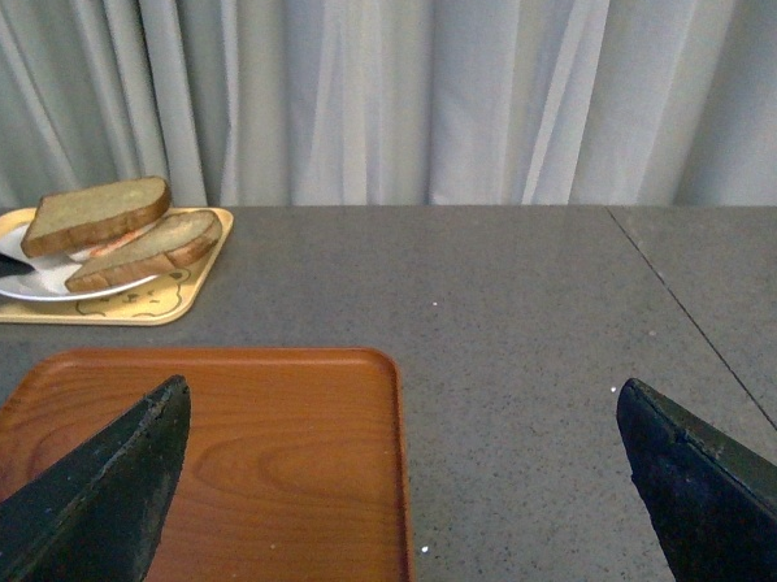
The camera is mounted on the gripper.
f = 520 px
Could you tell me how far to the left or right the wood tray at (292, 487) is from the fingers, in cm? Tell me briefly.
Approximately 5.4cm left.
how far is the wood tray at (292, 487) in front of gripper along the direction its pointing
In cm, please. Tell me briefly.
15.0cm more.
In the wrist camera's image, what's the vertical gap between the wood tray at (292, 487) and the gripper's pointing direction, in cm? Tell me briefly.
Shift 22.4cm down to line up.
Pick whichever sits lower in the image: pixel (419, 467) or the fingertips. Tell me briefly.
Pixel (419, 467) is lower in the image.
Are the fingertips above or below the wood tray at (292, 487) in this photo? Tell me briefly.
The fingertips appear above the wood tray at (292, 487) in the photo.
